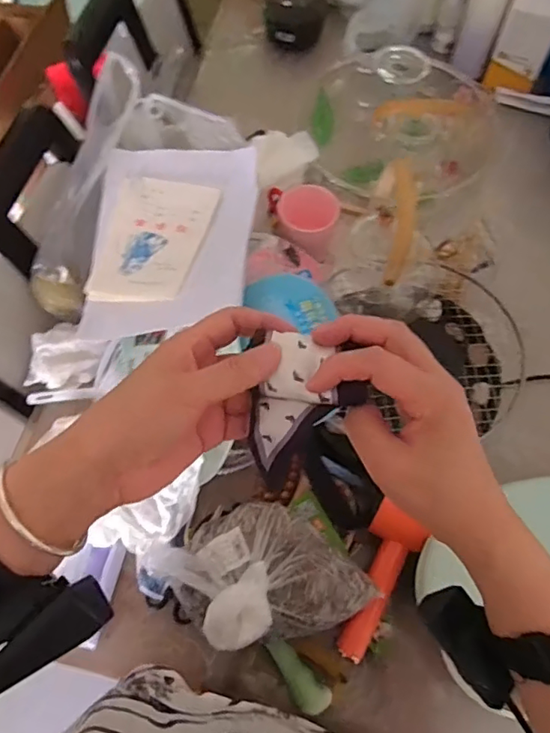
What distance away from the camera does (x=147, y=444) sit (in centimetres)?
28.9

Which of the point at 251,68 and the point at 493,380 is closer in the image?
the point at 493,380

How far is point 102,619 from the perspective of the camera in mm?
305

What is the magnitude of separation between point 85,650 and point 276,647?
0.21m

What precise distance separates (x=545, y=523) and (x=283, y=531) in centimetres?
25.8

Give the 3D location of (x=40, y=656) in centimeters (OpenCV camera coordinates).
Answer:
(-12.6, 15.6, 29.4)

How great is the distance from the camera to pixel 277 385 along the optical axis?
1.025 ft

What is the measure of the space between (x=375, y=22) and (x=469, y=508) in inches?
35.44

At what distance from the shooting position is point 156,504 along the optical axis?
608 millimetres

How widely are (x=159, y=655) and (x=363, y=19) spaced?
993mm

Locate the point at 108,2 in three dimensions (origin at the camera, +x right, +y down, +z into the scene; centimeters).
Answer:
(-26.3, -57.4, 87.3)

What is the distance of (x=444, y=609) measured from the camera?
34.4 centimetres

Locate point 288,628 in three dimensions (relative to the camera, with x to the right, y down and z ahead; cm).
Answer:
(1.5, 27.3, 56.0)

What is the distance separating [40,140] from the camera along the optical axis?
2.470 feet

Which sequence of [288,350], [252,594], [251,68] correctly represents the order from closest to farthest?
[288,350] → [252,594] → [251,68]

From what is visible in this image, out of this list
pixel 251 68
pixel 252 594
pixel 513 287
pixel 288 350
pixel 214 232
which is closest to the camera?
pixel 288 350

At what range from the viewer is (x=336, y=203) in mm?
754

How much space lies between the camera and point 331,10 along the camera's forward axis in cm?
103.5

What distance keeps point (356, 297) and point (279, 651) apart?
0.41 m

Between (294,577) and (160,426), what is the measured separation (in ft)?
1.11

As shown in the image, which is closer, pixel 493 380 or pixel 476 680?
pixel 476 680

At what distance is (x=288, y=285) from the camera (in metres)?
0.67

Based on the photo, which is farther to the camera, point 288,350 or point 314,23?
point 314,23
